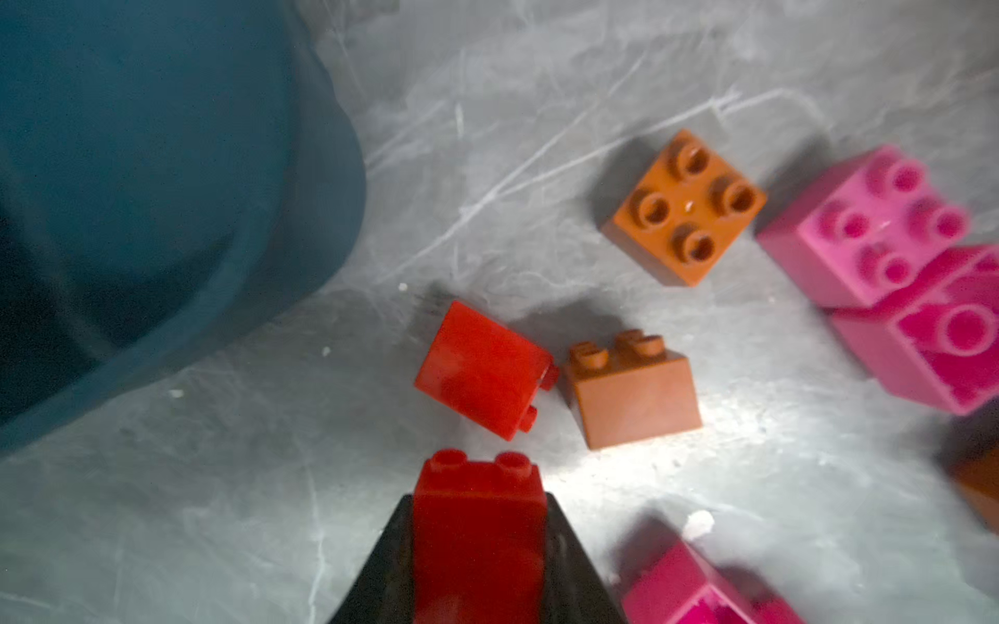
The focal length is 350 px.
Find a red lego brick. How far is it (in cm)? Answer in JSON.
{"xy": [484, 371], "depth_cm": 11.6}
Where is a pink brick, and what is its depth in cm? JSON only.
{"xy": [896, 347], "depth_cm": 10.0}
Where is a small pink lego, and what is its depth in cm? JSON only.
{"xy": [869, 224], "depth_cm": 9.5}
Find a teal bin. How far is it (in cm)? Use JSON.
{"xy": [182, 165], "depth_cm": 13.6}
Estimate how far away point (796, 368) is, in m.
0.121
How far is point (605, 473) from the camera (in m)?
0.130
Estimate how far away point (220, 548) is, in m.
0.149
